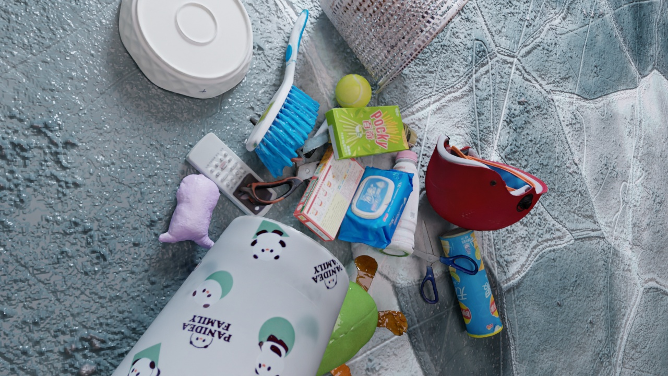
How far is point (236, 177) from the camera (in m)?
0.73
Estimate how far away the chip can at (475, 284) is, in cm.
95.6
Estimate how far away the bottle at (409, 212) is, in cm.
89.0
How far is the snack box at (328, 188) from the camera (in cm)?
80.4
